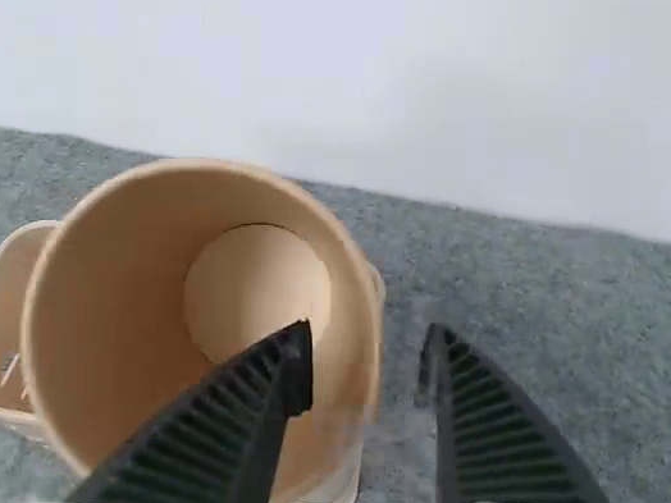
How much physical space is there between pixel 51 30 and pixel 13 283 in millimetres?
209

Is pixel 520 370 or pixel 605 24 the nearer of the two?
pixel 605 24

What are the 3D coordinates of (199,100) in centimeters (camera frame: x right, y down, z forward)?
(-9.4, -10.5, 40.3)

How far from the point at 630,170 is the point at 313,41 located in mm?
217

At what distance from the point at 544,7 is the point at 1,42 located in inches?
13.91

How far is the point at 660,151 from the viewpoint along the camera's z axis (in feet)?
1.14

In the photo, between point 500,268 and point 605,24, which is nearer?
point 605,24

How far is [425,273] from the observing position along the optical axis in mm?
393

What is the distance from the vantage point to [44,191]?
1.494 ft

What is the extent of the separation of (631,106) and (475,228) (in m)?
0.13

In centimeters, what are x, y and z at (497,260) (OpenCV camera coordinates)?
(11.2, 0.6, 39.7)

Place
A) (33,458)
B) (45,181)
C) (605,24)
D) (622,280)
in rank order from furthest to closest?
(45,181) > (622,280) > (33,458) > (605,24)

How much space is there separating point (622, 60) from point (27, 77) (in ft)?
1.30

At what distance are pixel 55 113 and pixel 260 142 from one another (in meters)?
0.17

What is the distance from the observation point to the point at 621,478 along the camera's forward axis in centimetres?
32.1

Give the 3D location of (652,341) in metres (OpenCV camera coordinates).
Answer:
(0.202, 0.057, 0.364)

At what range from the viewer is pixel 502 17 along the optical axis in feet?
0.98

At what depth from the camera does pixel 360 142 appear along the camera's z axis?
0.40 m

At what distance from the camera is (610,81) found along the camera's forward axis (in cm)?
31.7

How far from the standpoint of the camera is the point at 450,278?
0.39 m

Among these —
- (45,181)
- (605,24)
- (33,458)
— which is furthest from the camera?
(45,181)

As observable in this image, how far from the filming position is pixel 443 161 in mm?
399

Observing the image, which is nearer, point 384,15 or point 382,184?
point 384,15
